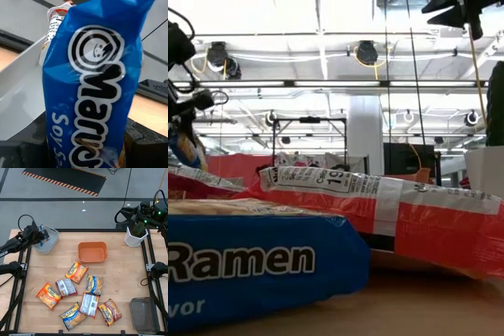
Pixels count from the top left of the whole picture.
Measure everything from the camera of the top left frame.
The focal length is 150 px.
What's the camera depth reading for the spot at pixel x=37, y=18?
1.329 m
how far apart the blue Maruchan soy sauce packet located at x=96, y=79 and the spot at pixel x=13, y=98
0.149 m
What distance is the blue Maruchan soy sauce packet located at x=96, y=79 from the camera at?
0.054 m
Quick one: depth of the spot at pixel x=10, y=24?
1.162 m
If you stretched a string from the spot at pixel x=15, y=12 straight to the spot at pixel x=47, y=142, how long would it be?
1.443 m
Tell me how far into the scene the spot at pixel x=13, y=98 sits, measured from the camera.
0.171 m
